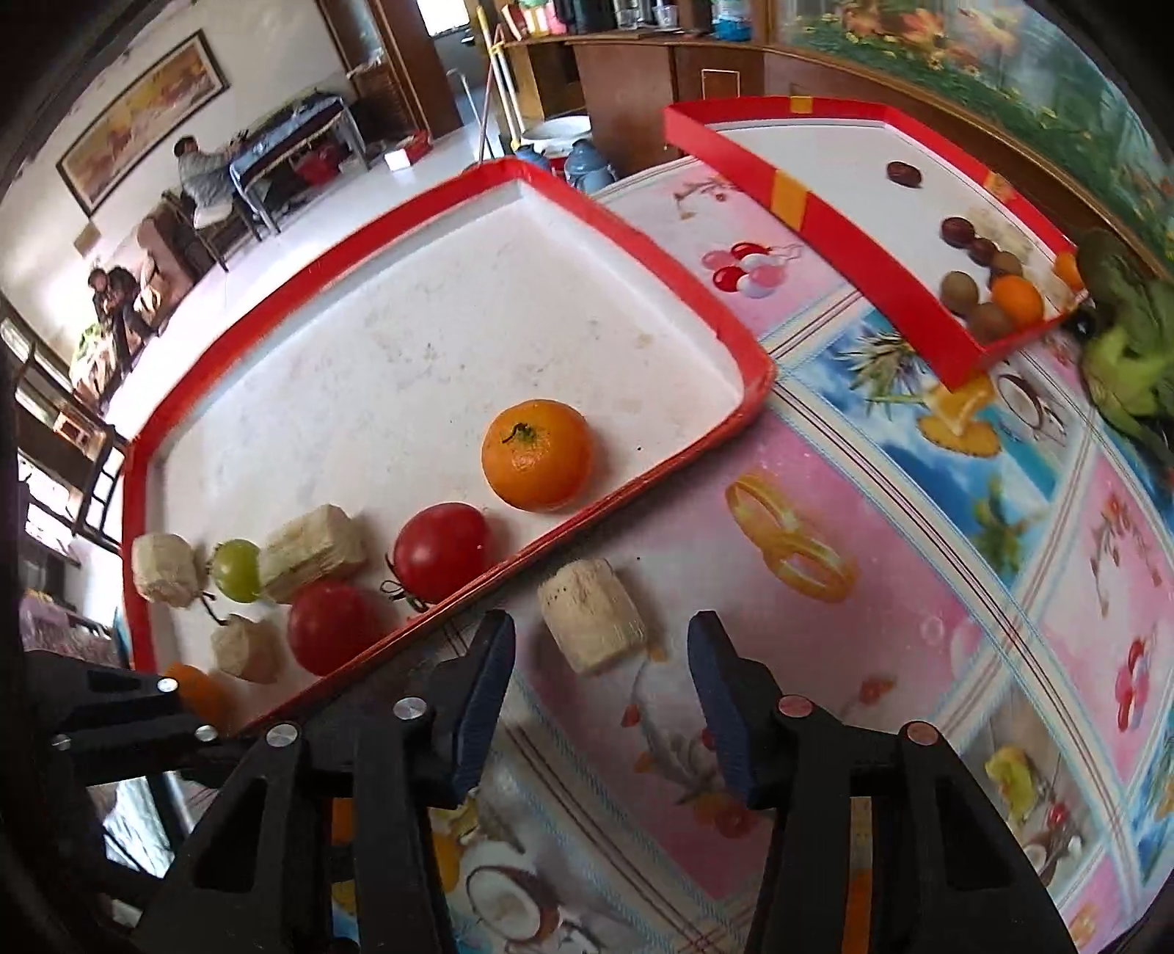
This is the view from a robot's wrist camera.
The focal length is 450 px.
Query: The orange at (x=536, y=448) — how wide is it in reality, in centimeters?
Result: ~3.4cm
Query: How far does the camera sit from the green grape at (x=234, y=561), in centimeters?
Result: ~13.2cm
Query: depth from camera for the pale cut fruit chunk at (x=320, y=544)
(in centimeters)
Result: ~12.7cm
